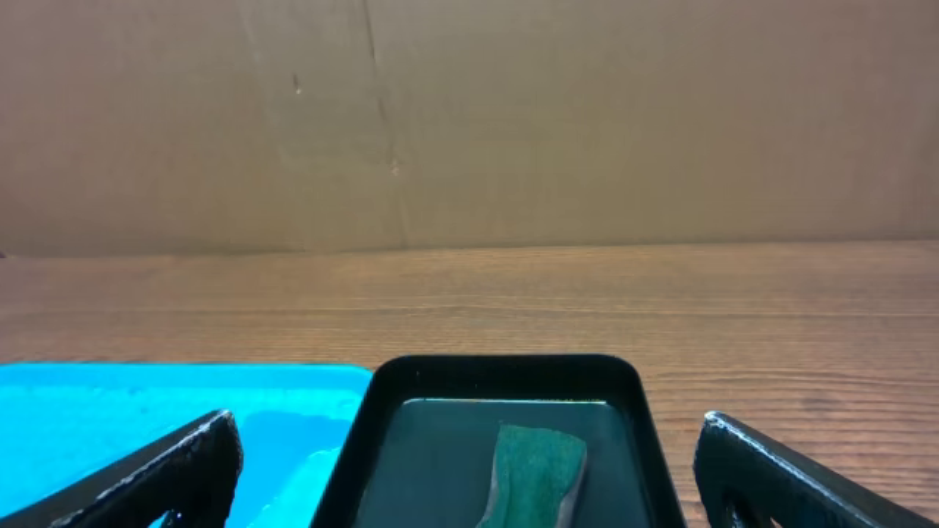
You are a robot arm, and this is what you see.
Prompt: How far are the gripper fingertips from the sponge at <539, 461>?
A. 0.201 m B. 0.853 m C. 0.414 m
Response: A. 0.201 m

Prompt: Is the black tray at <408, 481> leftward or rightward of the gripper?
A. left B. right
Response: A. left

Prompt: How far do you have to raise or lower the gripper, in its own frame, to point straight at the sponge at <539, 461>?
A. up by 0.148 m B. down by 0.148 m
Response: B. down by 0.148 m

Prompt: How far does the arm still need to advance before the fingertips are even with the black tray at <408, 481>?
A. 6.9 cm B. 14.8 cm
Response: B. 14.8 cm

